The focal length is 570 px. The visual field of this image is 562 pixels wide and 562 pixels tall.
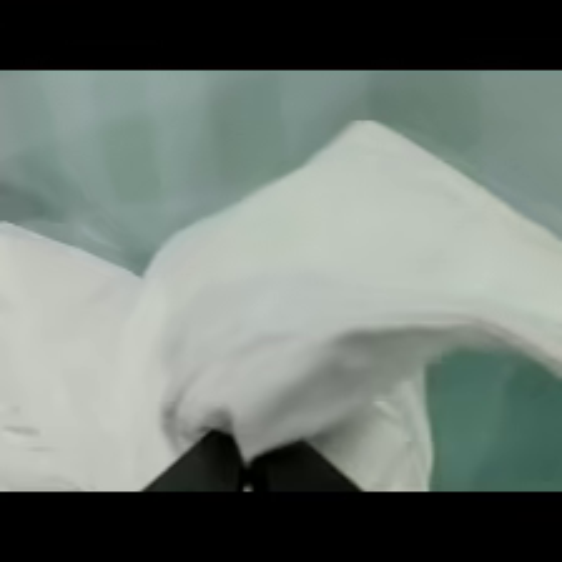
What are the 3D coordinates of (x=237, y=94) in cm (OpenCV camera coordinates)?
(-0.3, -10.0, 26.4)

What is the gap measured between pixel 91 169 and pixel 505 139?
0.740 ft

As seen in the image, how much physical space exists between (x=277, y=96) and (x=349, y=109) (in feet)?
0.116

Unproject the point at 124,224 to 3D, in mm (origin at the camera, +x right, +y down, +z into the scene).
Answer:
(-68, -50, 327)

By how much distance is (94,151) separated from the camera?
331mm

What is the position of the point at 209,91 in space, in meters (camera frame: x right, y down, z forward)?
(-0.016, -0.105, 0.273)

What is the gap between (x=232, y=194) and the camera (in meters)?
0.279

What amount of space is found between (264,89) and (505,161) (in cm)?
10.6

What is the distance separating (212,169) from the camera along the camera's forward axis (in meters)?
0.283

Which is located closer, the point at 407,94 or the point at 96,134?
the point at 407,94

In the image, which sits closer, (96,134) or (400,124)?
(400,124)

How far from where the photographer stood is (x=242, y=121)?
10.45 inches

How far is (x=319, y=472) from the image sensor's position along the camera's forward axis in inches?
5.51

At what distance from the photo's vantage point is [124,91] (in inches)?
12.09

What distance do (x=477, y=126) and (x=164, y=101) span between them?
155 millimetres

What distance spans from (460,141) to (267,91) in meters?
0.088

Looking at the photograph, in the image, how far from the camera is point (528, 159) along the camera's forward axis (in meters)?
0.201

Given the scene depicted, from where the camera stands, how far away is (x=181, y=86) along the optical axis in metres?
0.282

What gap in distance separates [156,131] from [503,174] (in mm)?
172

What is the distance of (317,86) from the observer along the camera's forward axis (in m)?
0.238
